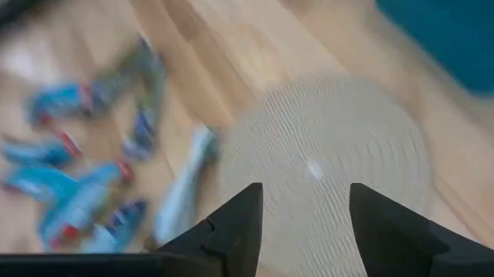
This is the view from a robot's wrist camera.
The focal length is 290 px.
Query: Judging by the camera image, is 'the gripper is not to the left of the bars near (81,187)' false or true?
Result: True
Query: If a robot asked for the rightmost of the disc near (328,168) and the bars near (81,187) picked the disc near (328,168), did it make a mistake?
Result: No
